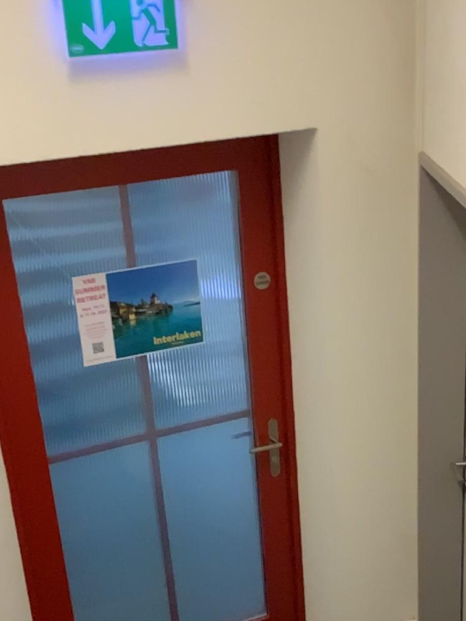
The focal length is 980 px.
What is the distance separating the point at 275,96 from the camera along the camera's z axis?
112 inches

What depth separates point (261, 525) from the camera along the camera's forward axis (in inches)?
145

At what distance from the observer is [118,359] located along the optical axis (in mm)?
3246

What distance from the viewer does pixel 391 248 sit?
3068mm

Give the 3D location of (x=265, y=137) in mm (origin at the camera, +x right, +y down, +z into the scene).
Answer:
(106, -537, 3135)

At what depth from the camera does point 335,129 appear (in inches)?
117

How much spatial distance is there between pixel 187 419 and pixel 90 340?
0.49 m

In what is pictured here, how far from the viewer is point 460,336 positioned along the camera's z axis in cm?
302

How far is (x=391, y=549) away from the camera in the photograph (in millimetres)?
3387

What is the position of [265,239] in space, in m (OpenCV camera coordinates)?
(0.11, -0.23, 3.30)

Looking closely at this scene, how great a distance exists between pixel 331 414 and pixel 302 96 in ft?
3.49

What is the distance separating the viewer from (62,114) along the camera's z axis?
2.63m

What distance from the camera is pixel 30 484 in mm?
3183

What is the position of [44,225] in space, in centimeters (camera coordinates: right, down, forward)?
(-57, -25, 302)
